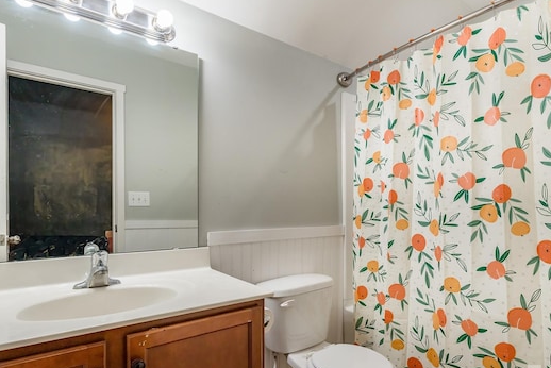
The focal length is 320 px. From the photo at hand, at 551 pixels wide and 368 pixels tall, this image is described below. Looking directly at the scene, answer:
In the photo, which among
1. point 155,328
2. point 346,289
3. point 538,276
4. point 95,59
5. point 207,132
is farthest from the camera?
point 346,289

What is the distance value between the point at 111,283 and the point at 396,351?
56.0 inches

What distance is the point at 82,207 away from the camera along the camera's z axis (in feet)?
4.21

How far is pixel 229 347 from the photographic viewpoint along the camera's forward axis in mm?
997

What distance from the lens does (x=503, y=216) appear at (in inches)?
47.6

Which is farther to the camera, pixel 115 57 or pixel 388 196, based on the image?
pixel 388 196

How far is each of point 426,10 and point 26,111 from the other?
2187mm

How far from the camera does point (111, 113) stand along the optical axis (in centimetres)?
136

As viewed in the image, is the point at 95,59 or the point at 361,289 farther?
the point at 361,289

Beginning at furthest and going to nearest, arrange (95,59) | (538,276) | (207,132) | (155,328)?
(207,132) → (95,59) → (538,276) → (155,328)

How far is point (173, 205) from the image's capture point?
1.45 m

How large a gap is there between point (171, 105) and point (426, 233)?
1.33 m

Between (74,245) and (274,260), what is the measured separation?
0.92 meters

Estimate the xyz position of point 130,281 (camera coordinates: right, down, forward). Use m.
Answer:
(-0.56, 0.38, 1.24)

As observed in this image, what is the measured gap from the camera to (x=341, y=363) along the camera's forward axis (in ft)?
4.30

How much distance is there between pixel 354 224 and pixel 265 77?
996 mm

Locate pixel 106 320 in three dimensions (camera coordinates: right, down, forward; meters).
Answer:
(-0.43, 0.36, 0.83)

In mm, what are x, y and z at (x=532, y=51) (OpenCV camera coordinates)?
(988, -507, 1176)

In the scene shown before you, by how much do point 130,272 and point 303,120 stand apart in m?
1.22

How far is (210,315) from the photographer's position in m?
0.98

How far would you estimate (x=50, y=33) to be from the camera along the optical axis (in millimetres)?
1262

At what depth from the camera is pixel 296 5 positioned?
5.65 feet

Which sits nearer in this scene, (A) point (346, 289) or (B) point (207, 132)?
(B) point (207, 132)
